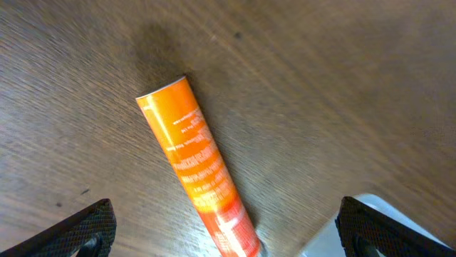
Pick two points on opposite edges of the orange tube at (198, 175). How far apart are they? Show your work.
Physical span ≈ 2.7 cm
Edges: (182, 183), (225, 164)
Span in pixels = √((225 - 182)² + (183 - 164)²) = 47 px
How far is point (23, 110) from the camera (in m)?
0.128
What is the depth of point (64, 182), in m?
0.144
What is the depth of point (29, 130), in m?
0.131
